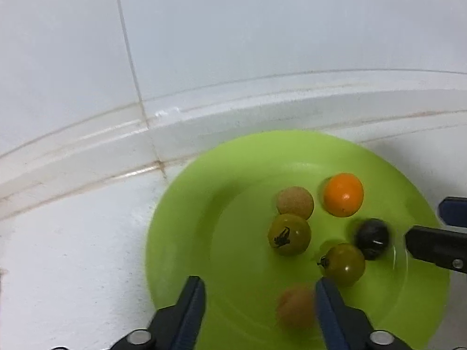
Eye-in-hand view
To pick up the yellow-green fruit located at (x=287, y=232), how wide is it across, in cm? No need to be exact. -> 3cm
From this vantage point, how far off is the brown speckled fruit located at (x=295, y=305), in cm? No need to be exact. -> 15cm
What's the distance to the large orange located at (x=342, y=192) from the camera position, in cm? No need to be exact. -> 20cm
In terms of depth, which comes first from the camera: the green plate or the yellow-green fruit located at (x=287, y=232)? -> the yellow-green fruit
